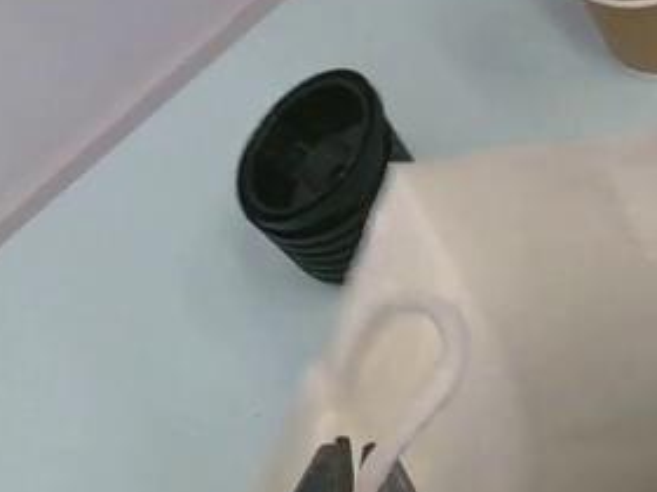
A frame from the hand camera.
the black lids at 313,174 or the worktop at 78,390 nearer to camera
The black lids
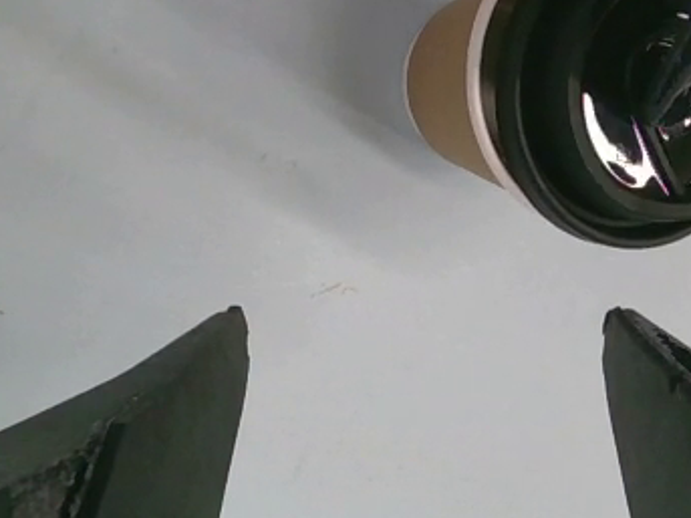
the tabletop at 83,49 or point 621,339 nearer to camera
Point 621,339
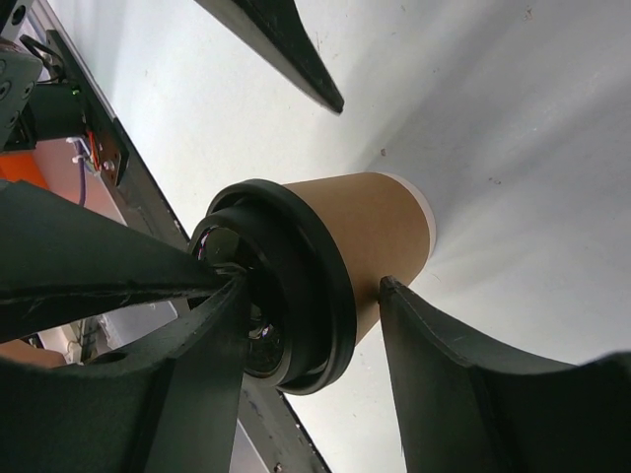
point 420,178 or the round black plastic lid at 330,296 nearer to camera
The round black plastic lid at 330,296
